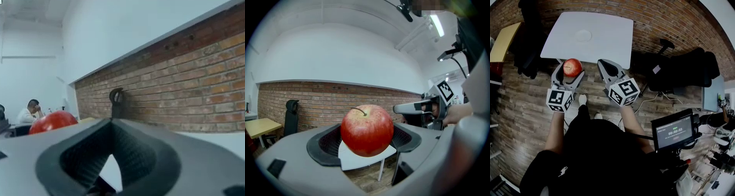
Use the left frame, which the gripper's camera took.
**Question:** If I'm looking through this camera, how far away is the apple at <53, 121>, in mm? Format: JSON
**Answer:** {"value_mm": 147}

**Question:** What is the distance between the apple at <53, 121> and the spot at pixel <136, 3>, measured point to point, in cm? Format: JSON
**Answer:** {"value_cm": 93.3}

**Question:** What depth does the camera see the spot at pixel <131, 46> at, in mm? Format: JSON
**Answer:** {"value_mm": 847}

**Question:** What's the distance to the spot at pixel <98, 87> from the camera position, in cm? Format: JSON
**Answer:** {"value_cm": 165.1}

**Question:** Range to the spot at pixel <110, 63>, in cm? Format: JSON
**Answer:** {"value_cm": 115.0}

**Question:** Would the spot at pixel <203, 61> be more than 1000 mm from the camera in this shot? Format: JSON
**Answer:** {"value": false}

